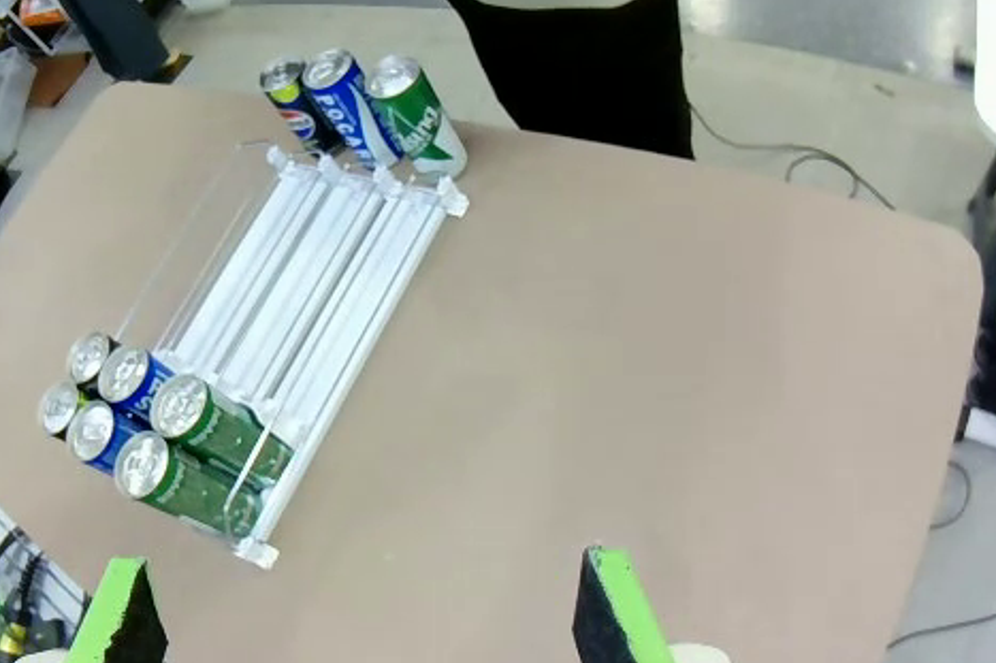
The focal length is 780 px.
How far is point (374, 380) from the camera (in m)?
0.673
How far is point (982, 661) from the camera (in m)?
0.987
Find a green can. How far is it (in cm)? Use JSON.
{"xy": [154, 472], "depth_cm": 54.5}
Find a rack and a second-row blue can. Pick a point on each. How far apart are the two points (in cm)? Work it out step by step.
Rack: pixel (271, 297), depth ≈ 76.4 cm
Second-row blue can: pixel (131, 376), depth ≈ 60.0 cm
Gap in the image plane ≈ 11.4 cm
Depth gap = 76.4 − 60.0 = 16.4 cm
Distance = √(gap in the image plane² + depth gap²) = √(11.4² + 16.4²) = 20.0 cm
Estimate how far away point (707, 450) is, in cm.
52.8
